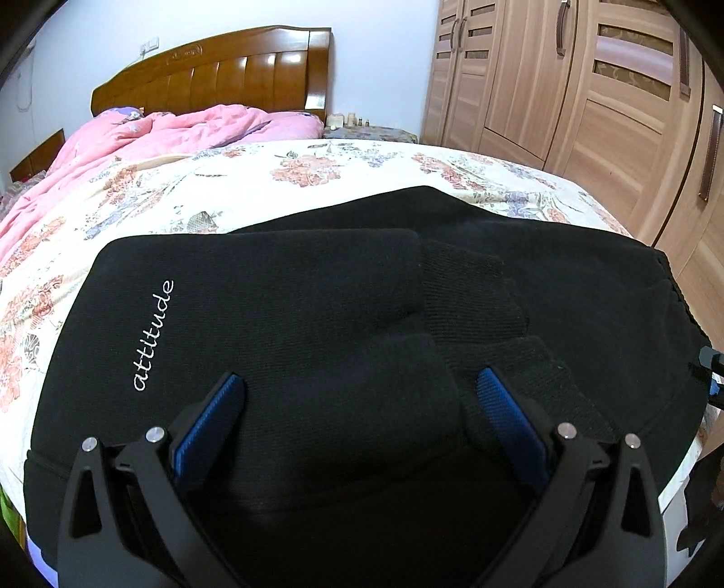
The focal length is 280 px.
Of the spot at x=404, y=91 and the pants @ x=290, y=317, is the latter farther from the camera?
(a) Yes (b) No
b
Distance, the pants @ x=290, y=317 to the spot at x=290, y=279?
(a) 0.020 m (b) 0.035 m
a
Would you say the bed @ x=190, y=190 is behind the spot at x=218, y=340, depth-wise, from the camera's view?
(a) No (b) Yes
b
